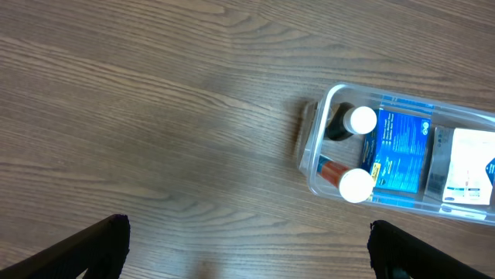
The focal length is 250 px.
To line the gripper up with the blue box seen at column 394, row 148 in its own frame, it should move 20.6 cm to the right and 9.3 cm down.
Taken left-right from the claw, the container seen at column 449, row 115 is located 26.1 cm to the right.
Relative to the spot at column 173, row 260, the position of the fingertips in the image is higher.
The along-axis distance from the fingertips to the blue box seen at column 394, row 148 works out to 24.1 cm.
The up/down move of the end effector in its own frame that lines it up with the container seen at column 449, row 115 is 4.1 cm down.
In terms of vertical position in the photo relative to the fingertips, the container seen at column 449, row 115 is further up.
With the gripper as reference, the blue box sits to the right.
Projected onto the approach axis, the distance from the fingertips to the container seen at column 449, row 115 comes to 23.3 cm.
